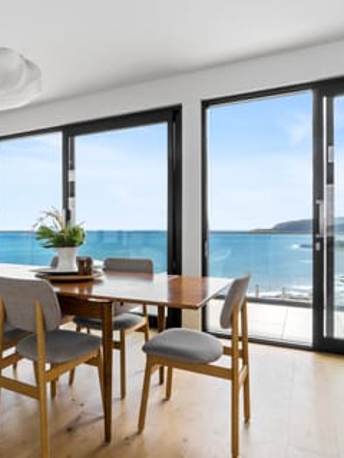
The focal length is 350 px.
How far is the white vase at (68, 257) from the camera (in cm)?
217.4
